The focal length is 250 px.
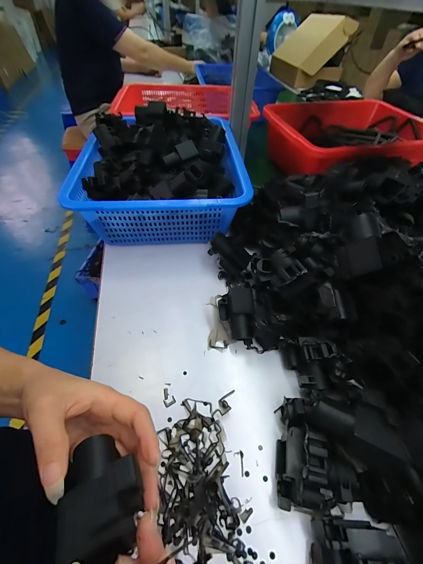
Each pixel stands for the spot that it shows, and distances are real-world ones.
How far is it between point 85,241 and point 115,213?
139.0 cm

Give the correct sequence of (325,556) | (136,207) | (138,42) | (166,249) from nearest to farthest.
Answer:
(325,556) < (136,207) < (166,249) < (138,42)

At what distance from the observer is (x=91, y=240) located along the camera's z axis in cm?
160.4

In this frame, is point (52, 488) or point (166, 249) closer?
point (52, 488)

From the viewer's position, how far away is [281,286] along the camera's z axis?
31.1 centimetres

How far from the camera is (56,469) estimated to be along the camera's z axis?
16.8 cm

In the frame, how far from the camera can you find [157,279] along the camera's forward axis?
43.8cm

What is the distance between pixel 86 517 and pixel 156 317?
253mm

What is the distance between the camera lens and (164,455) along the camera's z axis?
272 mm

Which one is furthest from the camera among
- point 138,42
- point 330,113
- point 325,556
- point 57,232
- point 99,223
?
point 57,232

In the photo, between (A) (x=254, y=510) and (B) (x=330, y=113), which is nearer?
(A) (x=254, y=510)

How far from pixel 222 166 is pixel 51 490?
1.757ft

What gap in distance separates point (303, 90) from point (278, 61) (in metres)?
0.335

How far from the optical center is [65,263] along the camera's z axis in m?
1.501

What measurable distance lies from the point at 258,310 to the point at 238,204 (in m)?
0.171

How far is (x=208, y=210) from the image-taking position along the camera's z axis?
406mm

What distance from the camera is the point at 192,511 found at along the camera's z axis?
0.783ft

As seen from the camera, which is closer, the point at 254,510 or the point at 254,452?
the point at 254,510

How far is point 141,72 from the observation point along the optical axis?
1.571 meters

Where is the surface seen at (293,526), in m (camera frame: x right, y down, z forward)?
(0.080, 0.236, 0.241)

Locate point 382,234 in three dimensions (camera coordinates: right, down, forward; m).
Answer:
(0.189, -0.052, 0.276)

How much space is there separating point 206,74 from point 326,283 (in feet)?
4.024

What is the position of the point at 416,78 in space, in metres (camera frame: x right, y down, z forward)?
(0.934, -0.927, 1.139)
